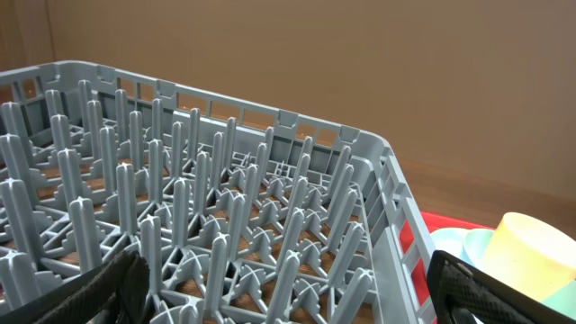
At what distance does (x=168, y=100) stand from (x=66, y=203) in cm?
20.3

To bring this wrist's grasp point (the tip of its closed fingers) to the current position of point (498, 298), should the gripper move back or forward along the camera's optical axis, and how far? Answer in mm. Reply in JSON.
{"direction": "back", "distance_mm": 31}

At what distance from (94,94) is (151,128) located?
10.5 centimetres

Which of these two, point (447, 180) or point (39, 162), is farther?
point (447, 180)

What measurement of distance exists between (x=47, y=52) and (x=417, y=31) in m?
0.720

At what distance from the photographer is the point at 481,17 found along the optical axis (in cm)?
47.8

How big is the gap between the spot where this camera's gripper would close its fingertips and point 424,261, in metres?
0.179

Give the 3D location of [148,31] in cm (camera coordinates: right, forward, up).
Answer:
(-26.4, 54.4, 24.8)

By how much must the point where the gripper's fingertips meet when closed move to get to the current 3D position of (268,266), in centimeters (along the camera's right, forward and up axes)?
(-1.9, 19.2, -6.9)

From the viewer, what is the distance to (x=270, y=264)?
0.297m

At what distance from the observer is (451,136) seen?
58.5cm

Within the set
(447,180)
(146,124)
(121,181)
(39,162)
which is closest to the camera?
(121,181)

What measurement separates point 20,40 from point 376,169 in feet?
2.215

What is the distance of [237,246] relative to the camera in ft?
0.897

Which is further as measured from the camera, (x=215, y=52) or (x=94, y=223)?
(x=215, y=52)

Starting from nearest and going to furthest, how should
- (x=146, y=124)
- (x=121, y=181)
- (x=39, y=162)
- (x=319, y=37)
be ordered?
(x=121, y=181) < (x=39, y=162) < (x=146, y=124) < (x=319, y=37)

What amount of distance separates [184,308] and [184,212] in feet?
0.272

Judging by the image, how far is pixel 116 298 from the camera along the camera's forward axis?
0.080 metres

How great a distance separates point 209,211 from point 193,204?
2.6 cm

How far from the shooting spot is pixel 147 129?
0.454 meters

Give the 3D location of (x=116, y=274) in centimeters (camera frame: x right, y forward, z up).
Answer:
(-4.7, 7.9, -3.1)

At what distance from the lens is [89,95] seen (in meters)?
0.419

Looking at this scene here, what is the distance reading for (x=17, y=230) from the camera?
221 millimetres

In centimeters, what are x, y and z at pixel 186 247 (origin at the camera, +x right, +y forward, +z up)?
(-9.9, 28.3, -8.3)

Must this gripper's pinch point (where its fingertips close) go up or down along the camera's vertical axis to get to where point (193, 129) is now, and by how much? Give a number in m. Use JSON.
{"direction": "up", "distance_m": 0.081}

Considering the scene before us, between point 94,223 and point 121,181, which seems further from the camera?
point 121,181

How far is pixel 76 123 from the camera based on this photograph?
44.4 cm
